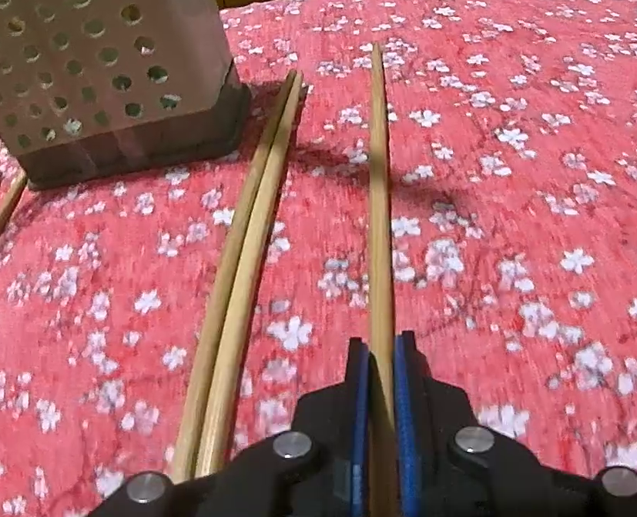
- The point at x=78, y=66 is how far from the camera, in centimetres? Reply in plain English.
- The camera is separated from the point at x=78, y=66 by 17.0 centimetres.
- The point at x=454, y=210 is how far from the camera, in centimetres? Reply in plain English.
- The camera is separated from the point at x=454, y=210 by 15.9 centimetres.
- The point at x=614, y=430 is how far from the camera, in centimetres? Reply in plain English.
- The camera is separated from the point at x=614, y=430 by 10.1 centimetres.
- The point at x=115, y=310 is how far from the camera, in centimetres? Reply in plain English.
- The camera is separated from the point at x=115, y=310 by 16.3 centimetres.
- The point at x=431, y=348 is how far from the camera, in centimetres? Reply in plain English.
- The camera is separated from the point at x=431, y=348 by 13.0 centimetres.
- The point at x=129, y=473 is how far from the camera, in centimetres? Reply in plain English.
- The camera is separated from the point at x=129, y=473 by 12.4 centimetres.
